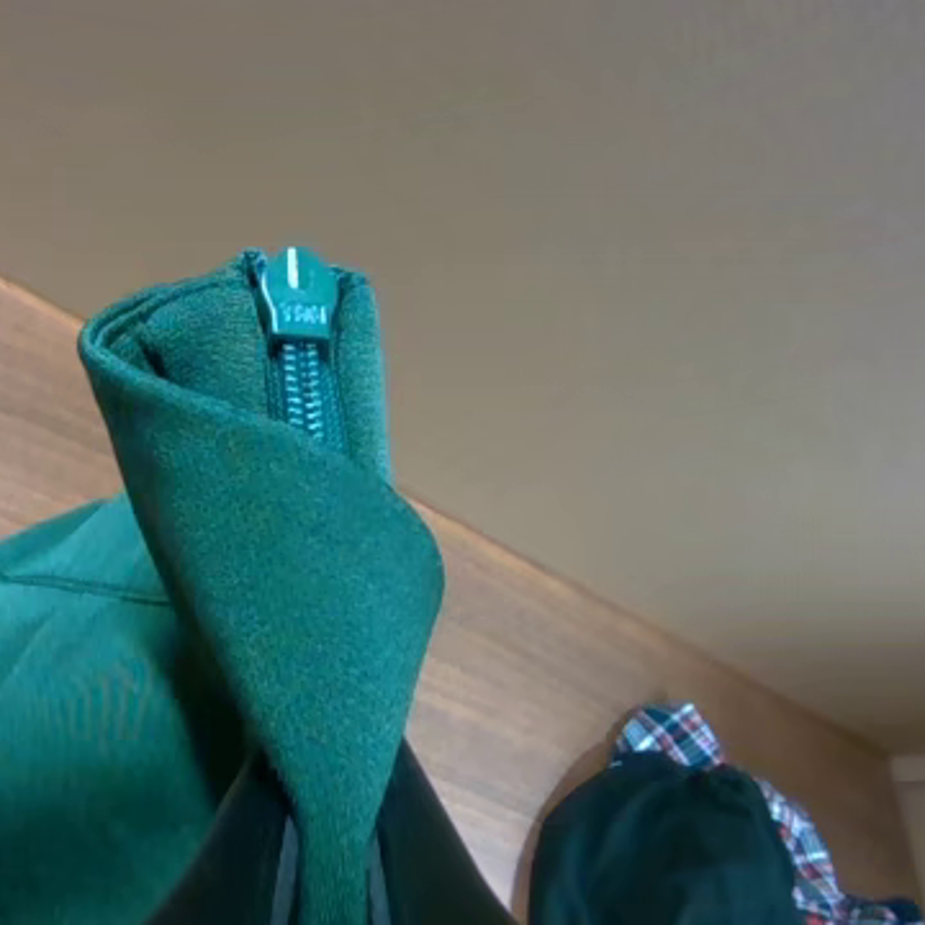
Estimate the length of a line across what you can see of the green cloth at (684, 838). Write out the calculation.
Real span ≈ 19.4 cm
Edges: (540, 838), (779, 838)
Apparent span = 779 - 540 = 239 px
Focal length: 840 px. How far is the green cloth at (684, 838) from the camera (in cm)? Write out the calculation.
Distance from the camera = focal length * real span / apparent span = 840 * 19.4 / 239 = 68.2 cm
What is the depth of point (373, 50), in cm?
42.5
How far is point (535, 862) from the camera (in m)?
0.63
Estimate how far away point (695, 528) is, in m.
0.71
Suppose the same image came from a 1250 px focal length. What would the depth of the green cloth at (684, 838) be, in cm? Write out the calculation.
Distance from the camera = focal length * real span / apparent span = 1250 * 19.4 / 239 = 101.5 cm
